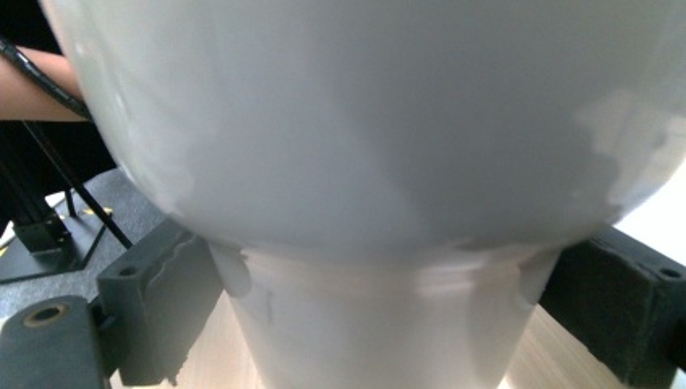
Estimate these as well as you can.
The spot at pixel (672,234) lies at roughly 220 millimetres from the camera.
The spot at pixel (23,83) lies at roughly 290 millimetres from the camera.
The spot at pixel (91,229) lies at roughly 1343 millimetres from the camera.
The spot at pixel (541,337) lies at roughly 181 millimetres from the camera.
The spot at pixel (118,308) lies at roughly 64 millimetres from the camera.
